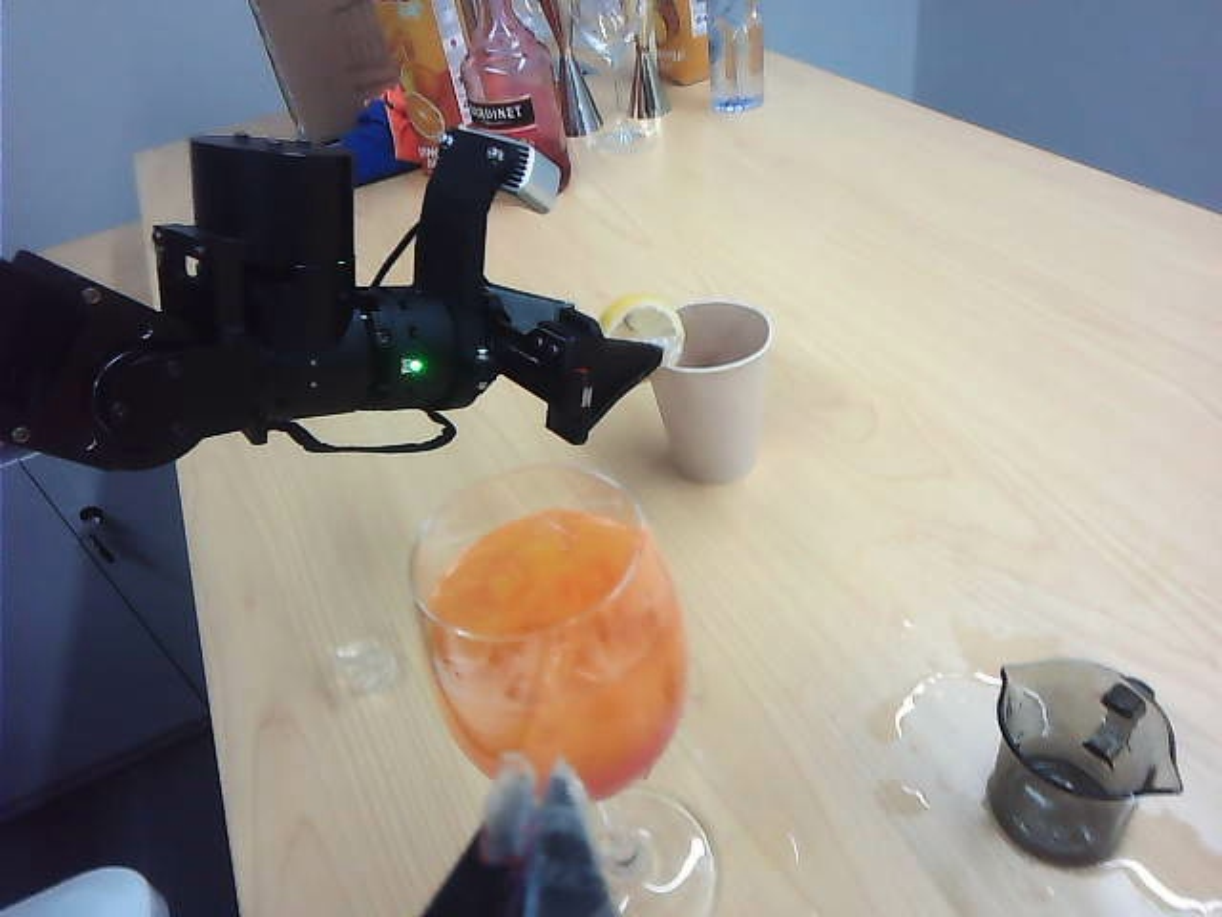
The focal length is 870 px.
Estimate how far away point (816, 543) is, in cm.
48.3
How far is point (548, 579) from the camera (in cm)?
24.2
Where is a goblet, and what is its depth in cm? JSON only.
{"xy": [552, 650], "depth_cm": 22.0}
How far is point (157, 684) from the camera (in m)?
1.204
